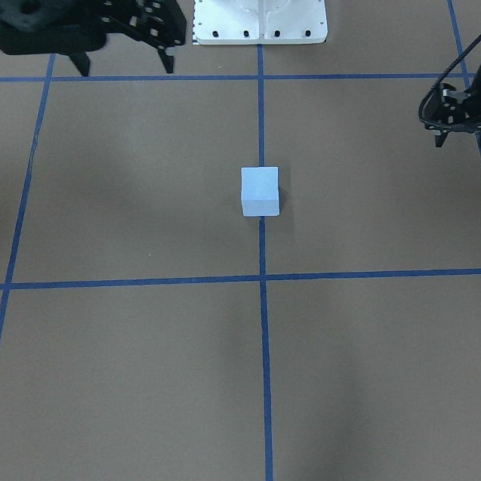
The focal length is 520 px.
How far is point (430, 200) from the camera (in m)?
0.91
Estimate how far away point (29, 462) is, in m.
0.71
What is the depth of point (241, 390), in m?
0.76
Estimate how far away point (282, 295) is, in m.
0.82
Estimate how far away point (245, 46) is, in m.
1.02
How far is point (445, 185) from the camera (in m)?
0.92
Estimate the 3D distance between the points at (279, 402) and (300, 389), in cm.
3.6
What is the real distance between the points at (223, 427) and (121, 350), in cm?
18.9
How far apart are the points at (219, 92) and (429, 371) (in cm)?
61.0
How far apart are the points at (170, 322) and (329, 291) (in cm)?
25.2
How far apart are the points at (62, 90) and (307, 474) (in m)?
0.78
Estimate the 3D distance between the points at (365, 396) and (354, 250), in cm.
22.9
